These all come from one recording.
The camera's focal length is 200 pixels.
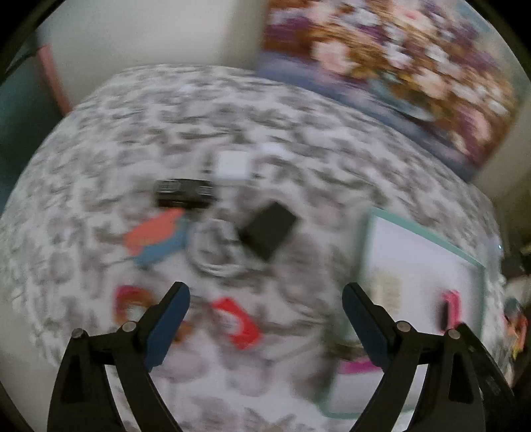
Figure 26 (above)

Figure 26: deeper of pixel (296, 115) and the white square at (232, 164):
Pixel (296, 115).
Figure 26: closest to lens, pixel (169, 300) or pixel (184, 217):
Pixel (169, 300).
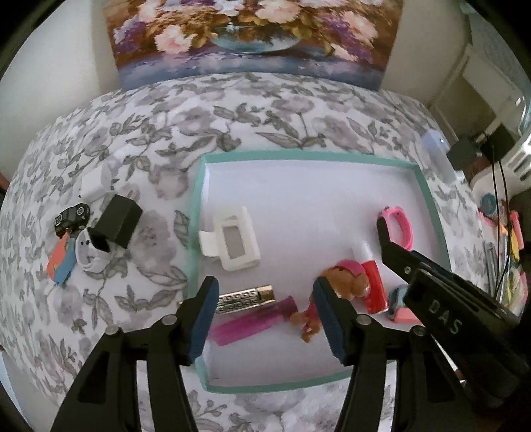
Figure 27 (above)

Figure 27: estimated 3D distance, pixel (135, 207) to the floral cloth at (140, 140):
13cm.
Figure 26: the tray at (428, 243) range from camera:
22cm.
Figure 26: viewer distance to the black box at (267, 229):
19cm.
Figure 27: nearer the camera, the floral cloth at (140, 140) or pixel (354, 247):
Pixel (354, 247).
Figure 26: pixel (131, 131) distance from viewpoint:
27cm.
